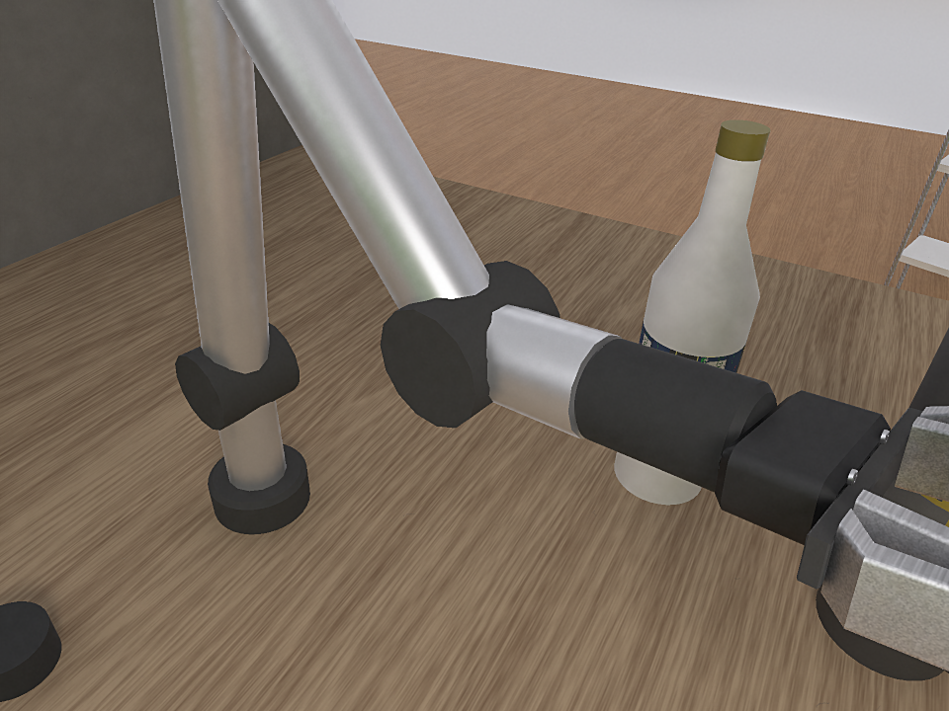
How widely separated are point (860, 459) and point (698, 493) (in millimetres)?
397

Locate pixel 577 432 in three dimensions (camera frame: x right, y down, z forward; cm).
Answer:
(4.1, 3.0, 28.0)

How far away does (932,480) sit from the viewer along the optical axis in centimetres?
23.6

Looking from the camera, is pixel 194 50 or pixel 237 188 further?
pixel 237 188

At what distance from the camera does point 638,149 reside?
11.228ft

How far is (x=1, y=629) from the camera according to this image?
444 millimetres

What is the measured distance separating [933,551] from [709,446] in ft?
0.229

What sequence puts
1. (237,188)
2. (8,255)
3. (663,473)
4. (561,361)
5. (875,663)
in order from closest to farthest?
(561,361), (237,188), (875,663), (663,473), (8,255)

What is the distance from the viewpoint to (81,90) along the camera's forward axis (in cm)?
89.5

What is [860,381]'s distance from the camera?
741 mm

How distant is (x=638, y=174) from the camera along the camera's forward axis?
10.322ft

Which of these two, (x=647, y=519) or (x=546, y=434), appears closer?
(x=647, y=519)

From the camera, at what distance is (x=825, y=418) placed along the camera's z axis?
0.237 m

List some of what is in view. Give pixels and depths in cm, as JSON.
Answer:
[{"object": "bottle", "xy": [705, 288], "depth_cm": 47.9}]

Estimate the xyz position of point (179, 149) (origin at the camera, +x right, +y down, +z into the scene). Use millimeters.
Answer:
(-157, -109, 376)

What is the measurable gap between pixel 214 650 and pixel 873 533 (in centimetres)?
41.9

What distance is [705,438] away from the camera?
235 mm

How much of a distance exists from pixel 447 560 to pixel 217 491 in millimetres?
181
